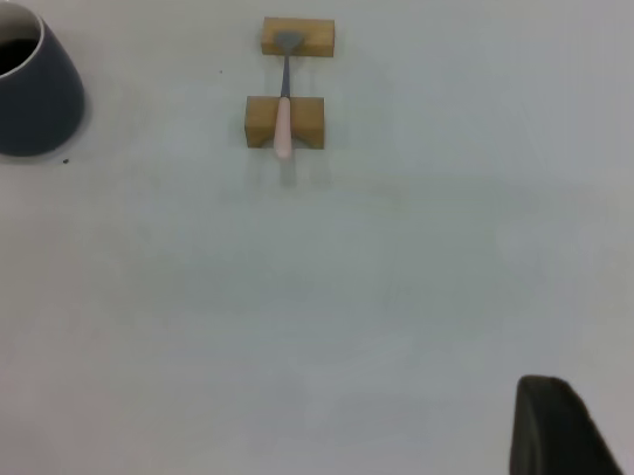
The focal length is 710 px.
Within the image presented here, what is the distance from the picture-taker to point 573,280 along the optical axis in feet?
1.69

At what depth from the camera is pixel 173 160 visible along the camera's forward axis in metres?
0.57

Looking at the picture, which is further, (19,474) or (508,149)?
(508,149)

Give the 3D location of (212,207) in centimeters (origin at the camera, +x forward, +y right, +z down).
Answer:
(54.5, -8.0, -2.3)

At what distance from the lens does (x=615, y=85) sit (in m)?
0.60

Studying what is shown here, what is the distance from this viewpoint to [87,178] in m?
0.56

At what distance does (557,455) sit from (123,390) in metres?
0.42

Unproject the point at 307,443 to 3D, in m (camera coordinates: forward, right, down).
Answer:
(0.457, -0.006, 0.132)

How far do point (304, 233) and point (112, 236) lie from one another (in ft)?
0.47

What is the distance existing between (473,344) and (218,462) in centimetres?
18.6

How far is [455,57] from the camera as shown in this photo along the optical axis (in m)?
0.62

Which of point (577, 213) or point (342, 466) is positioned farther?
point (577, 213)

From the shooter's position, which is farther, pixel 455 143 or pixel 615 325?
pixel 455 143

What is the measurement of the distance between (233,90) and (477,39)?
221 millimetres

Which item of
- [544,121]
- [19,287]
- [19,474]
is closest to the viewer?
[19,474]

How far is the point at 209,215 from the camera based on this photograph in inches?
21.30

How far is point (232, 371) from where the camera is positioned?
48.1 cm

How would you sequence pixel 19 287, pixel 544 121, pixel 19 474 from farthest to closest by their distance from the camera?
pixel 544 121 → pixel 19 287 → pixel 19 474

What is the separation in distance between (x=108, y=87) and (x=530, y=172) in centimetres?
35.4

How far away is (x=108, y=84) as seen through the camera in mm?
604

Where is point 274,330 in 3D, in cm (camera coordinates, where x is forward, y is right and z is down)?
(49.5, -3.0, 6.5)

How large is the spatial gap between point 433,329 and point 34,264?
289mm

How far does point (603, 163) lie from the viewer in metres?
0.56
